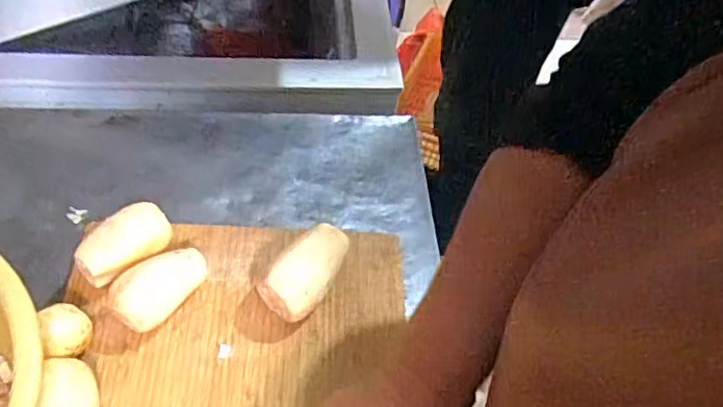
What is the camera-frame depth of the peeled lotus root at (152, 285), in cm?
50.7
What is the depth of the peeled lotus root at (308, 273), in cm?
51.8
